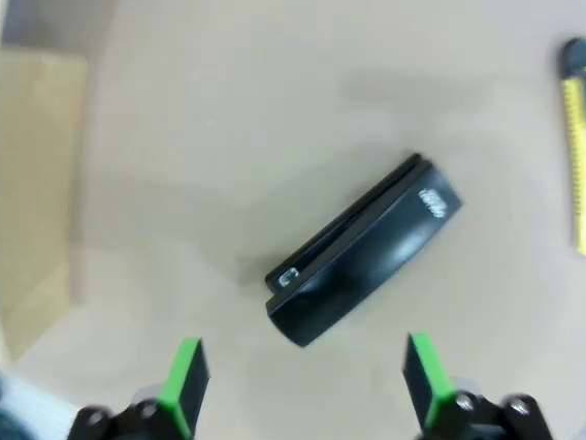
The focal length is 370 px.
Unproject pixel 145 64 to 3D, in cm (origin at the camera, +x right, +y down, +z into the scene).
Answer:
(-8.7, -9.3, 19.8)

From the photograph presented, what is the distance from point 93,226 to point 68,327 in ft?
0.319

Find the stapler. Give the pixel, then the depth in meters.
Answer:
(362,250), 0.175 meters

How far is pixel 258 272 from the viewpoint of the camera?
8.99 inches

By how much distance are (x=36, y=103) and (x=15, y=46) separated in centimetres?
9.3

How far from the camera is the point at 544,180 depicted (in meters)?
0.198

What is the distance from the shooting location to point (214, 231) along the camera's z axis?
0.223 meters

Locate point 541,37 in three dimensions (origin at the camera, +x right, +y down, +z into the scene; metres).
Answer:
(0.150, -0.113, 0.173)

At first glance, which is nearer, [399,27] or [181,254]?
[399,27]

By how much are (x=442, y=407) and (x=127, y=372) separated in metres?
0.255

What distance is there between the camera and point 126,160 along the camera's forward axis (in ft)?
0.705

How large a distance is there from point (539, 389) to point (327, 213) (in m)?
0.235

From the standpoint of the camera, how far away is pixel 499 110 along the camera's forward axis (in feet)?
0.622

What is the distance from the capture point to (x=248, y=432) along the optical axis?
0.268m

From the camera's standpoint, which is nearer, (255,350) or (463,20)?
(463,20)

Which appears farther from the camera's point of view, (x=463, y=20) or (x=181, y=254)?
(x=181, y=254)

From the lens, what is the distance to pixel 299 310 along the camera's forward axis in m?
0.177

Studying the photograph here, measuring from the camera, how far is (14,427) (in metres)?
0.505
